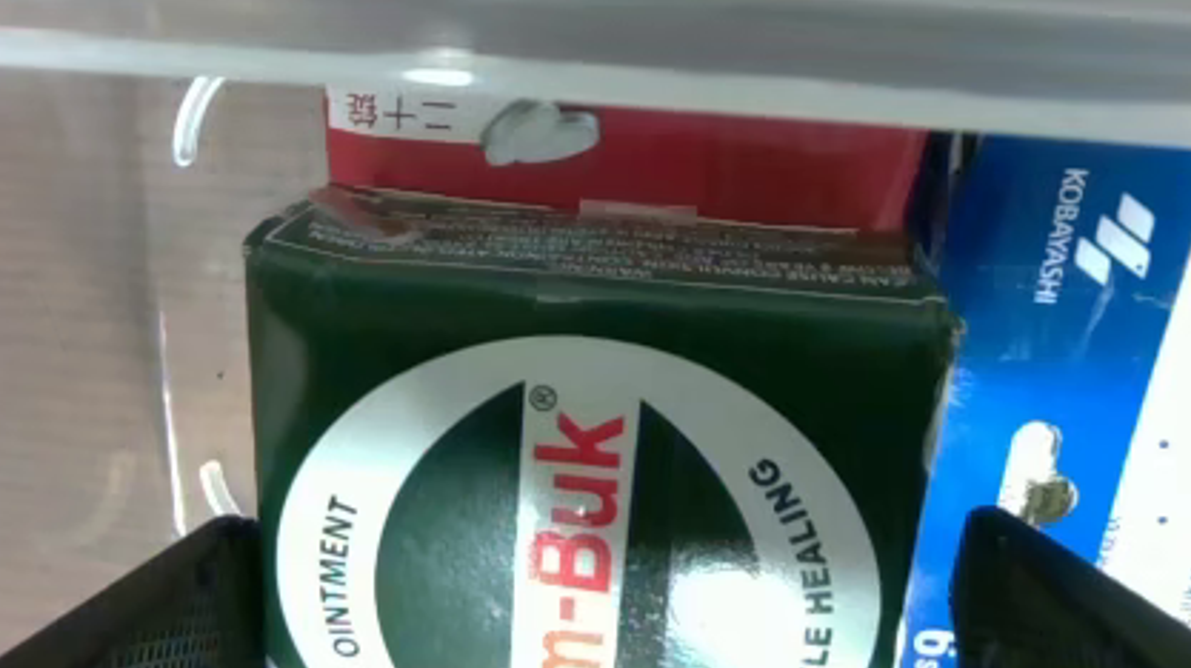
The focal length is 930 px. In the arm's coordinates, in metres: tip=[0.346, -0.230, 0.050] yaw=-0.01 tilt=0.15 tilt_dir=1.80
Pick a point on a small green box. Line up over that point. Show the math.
Small green box: pixel (592, 418)
Spot straight below the gripper: (579, 561)
Gap right in the picture ≈ 0.002 m
Gap up in the picture ≈ 0.022 m
Picture right, in the arm's axes = (cos(yaw), sin(yaw)) = (cos(-0.01), sin(-0.01)) = (1.000, -0.010)
Picture up, in the arm's axes = (-sin(yaw), cos(yaw)) = (0.010, 1.000)
Move = gap right × picture right + gap up × picture up = 0.002 × (1.000, -0.010) + 0.022 × (0.010, 1.000) = (0.002, 0.022) m
Goal = tip + move = (0.346, -0.230) + (0.002, 0.022) = (0.348, -0.208) m
Length of the move = √(0.002² + 0.022²) = 0.022 m
Lined up to begin with (within 0.02 m)? 0.022 ≥ 0.02, so no
